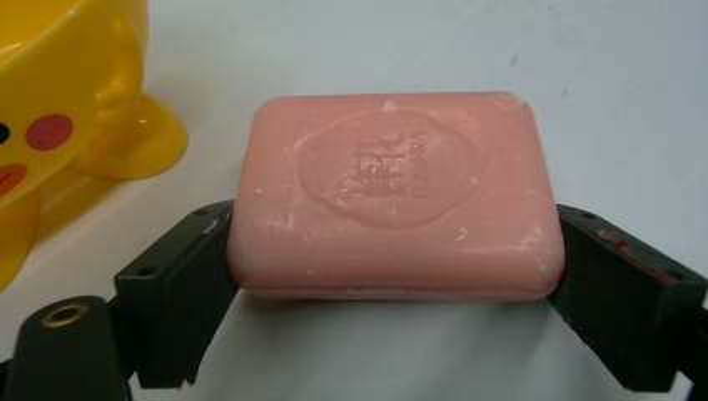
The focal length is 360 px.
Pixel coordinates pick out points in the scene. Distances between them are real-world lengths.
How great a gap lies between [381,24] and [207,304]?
129 mm

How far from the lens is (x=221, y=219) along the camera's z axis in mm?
82

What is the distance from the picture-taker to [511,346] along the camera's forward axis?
0.307 feet

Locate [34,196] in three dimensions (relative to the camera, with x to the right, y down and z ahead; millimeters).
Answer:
(-104, -1, 117)

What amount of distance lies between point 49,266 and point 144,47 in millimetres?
74

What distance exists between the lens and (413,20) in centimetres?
15.1

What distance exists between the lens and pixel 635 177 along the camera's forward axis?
113mm

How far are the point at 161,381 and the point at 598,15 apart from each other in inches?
7.49

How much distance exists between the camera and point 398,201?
0.08m

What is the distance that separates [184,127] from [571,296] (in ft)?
0.42

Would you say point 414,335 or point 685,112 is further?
point 685,112

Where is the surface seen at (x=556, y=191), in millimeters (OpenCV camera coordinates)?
(63, -3, 113)

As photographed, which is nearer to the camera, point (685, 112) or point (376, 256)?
point (376, 256)

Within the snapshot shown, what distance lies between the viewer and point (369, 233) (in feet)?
0.25

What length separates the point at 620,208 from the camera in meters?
0.11

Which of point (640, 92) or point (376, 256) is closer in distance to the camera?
point (376, 256)

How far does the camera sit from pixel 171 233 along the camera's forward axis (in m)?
0.07
